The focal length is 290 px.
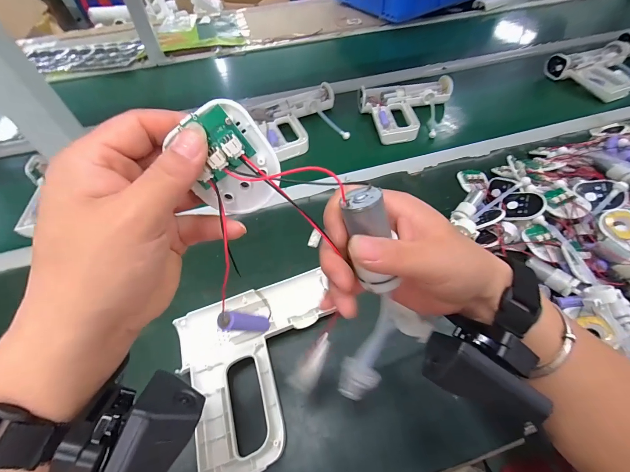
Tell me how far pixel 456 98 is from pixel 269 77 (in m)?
0.762

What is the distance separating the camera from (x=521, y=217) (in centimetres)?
43.1

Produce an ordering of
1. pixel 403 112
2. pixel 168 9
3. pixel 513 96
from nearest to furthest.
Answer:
pixel 403 112 < pixel 513 96 < pixel 168 9

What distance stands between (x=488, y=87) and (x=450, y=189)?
0.775 m

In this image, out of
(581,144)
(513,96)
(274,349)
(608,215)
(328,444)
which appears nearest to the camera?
(328,444)

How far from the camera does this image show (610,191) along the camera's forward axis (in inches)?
15.87

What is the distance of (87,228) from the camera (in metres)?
0.112

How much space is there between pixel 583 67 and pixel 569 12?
941 millimetres

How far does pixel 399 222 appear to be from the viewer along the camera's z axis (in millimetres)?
175

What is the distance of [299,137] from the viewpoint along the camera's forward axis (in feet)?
2.015

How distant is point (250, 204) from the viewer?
171mm

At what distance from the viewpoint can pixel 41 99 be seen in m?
0.303

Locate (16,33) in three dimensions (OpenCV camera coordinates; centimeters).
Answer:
(-148.7, -100.9, 146.3)

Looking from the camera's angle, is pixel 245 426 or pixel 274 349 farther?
pixel 274 349

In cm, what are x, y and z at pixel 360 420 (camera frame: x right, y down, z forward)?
(5.0, 20.2, 32.2)

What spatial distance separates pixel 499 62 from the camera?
3.093 feet

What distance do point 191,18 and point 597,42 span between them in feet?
4.457

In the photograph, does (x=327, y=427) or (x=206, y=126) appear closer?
(x=206, y=126)

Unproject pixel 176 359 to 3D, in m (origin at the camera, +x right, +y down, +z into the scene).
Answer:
(-0.171, 0.152, 0.362)

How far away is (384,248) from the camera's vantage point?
0.479ft

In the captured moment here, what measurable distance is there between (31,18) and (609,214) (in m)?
2.402

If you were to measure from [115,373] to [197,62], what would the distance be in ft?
3.286
